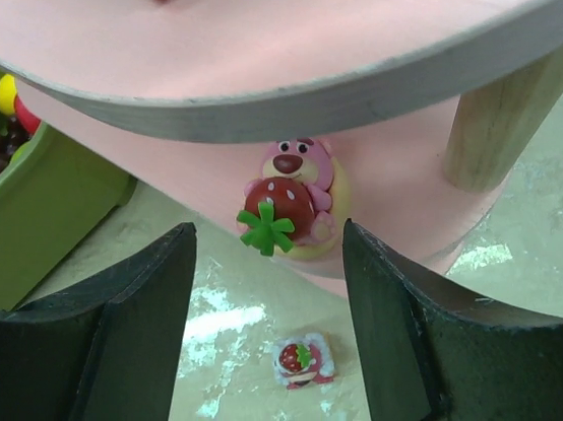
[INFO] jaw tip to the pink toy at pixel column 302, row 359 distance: 201 millimeters
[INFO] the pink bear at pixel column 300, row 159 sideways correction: 15 millimeters right
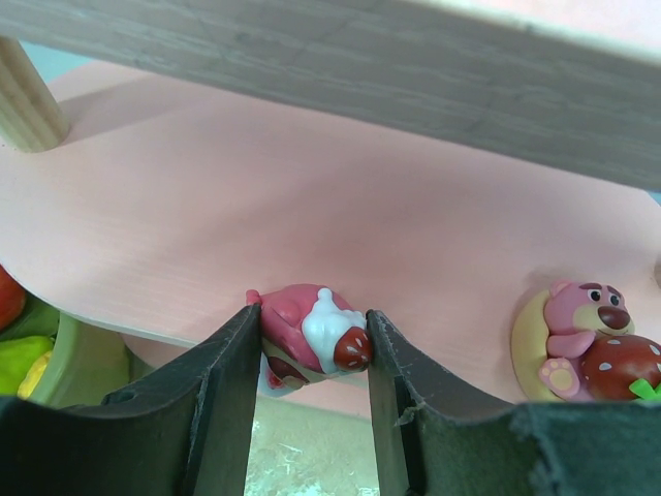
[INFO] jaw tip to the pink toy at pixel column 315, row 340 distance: 28 millimeters
